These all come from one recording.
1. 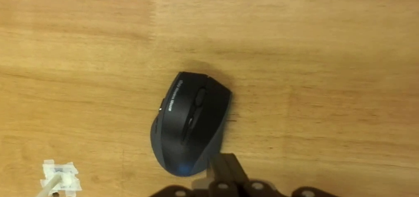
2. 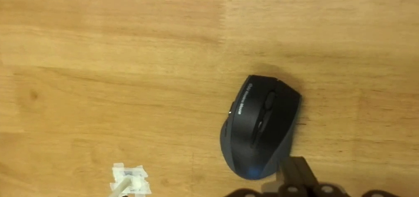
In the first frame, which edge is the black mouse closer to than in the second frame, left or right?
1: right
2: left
2

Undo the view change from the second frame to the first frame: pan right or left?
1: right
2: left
2

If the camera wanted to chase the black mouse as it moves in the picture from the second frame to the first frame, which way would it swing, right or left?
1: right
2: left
2

